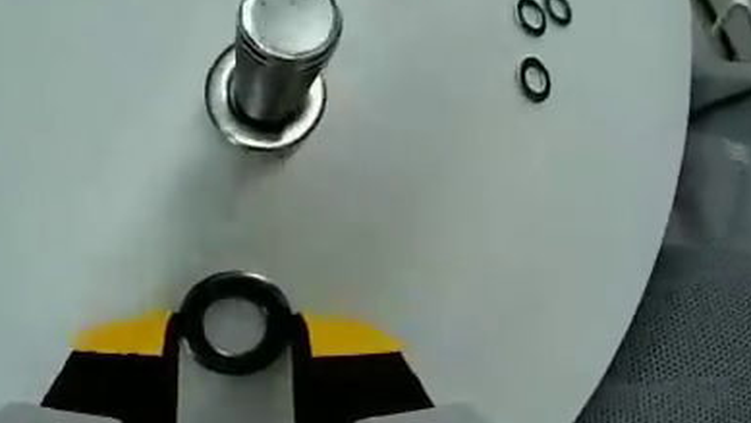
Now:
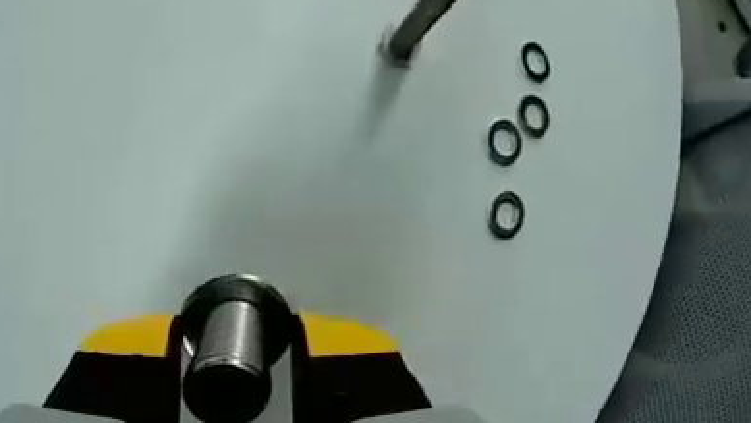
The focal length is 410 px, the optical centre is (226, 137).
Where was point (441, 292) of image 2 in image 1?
[474, 132]
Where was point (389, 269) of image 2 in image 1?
[425, 89]
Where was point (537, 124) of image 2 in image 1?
[560, 14]
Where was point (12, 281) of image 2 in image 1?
[22, 45]
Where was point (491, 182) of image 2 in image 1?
[520, 45]
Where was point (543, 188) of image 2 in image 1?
[566, 72]
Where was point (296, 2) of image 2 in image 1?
out of view
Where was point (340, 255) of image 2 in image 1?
[379, 62]
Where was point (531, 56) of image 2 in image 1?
out of view
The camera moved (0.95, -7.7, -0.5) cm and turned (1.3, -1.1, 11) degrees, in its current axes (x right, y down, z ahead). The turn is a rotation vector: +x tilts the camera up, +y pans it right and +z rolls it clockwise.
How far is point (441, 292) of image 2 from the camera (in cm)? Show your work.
In image 1: (474, 132)
Lens distortion: too large to triangulate
Depth ≈ 13.6 cm
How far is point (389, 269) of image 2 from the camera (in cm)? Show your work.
In image 1: (425, 89)
Lens distortion: too large to triangulate
Depth ≈ 13.9 cm
